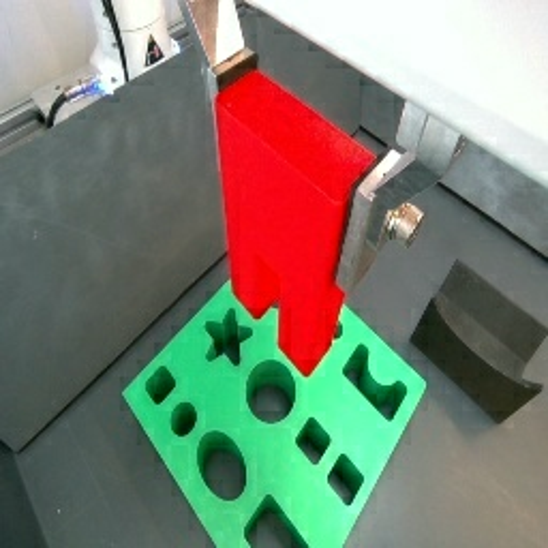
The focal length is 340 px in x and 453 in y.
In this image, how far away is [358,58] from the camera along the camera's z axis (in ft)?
0.253

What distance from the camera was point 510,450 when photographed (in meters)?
0.367

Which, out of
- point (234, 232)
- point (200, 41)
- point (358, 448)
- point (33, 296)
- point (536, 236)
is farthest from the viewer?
point (536, 236)

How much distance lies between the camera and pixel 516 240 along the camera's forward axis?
510 millimetres

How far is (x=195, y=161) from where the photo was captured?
17.88 inches

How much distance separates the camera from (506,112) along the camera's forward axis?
0.061m

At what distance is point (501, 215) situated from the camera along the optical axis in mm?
516

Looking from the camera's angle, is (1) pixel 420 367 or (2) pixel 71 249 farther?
(1) pixel 420 367

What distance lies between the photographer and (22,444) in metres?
0.362

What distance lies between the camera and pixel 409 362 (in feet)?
1.366

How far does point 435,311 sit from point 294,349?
0.858 ft

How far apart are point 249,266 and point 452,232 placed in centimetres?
45.5

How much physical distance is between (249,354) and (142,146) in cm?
23.3

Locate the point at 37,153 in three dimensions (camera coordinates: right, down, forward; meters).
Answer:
(-0.235, -0.095, 0.339)

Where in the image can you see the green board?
(275, 418)

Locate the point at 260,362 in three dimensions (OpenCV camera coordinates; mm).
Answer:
(-8, 70, 362)

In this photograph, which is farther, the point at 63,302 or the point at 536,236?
the point at 536,236

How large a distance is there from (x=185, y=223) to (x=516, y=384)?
0.406 m
